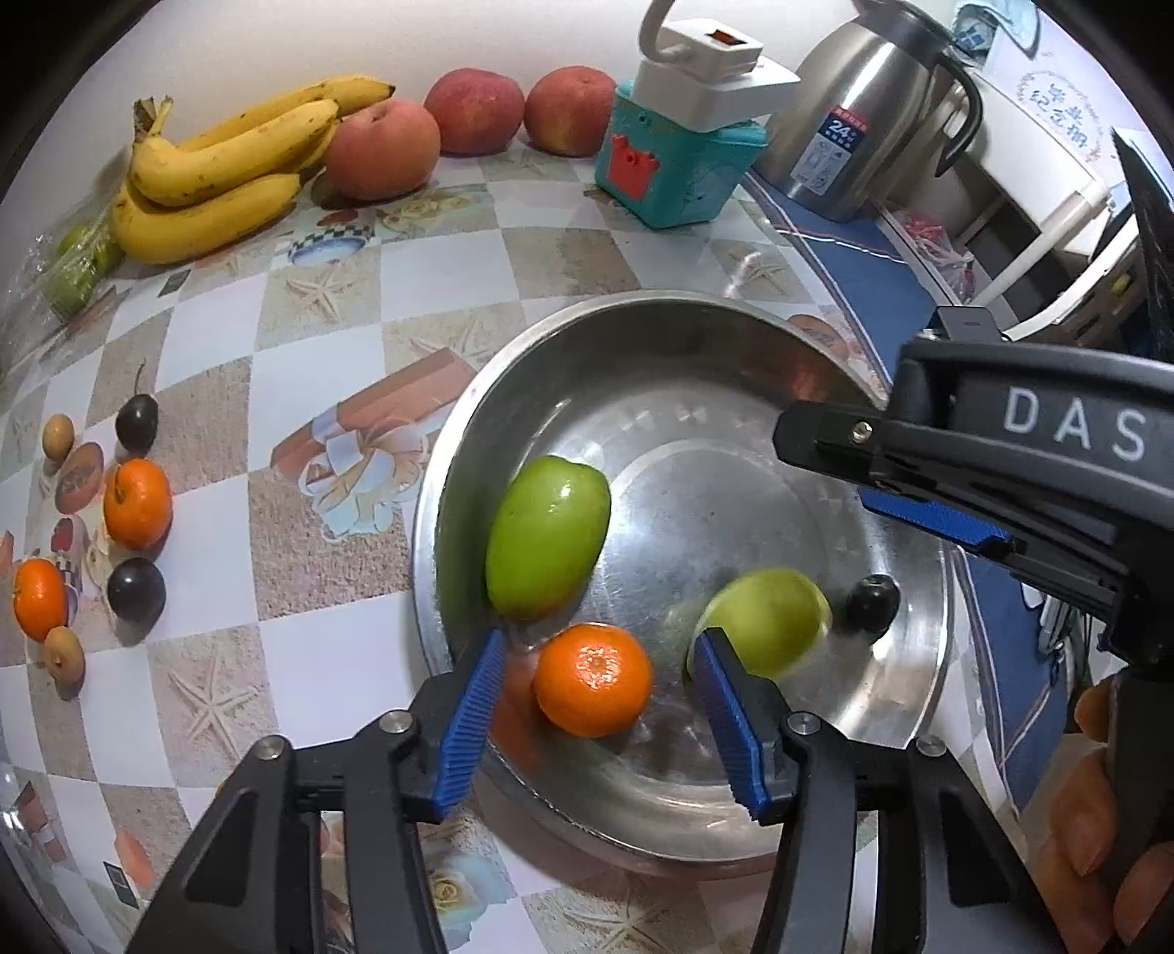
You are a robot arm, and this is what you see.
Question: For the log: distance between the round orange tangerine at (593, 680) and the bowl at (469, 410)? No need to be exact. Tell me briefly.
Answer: About 4in.

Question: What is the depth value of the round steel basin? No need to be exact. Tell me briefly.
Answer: Looks like 6in.

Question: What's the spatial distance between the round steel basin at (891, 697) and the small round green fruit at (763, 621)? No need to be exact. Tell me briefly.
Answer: 4in or so.

